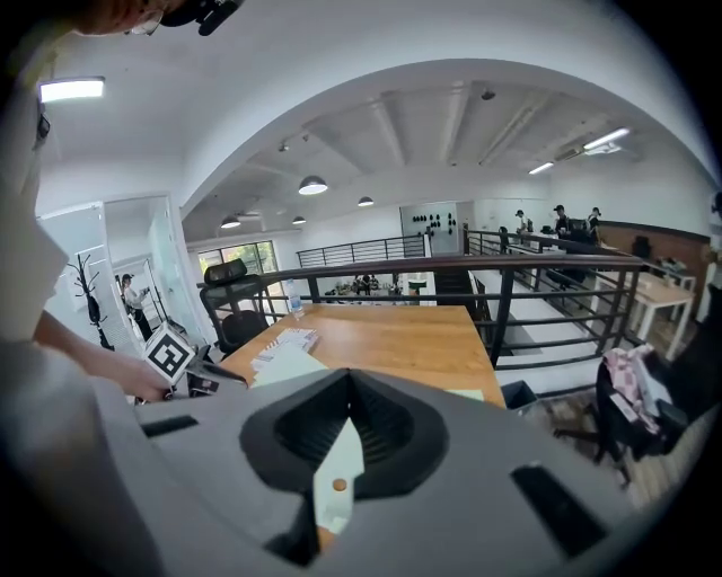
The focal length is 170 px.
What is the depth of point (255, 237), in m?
5.660
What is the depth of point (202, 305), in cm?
201.8
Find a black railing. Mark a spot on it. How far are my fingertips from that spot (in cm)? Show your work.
Where the fingertips would meet: at (341, 367), depth ≈ 10.7 cm
Black railing: at (402, 247), depth ≈ 665.3 cm
Forward = object depth - fingertip depth = 665.3 - 10.7 = 654.6 cm
Right of the fingertips ≈ 202.0 cm
Down from the fingertips ≈ -166.9 cm
Total distance = √(forward² + right² + down²) = √(654.6² + 202.0² + (-166.9)²) = 705.1 cm
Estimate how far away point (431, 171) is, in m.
5.023
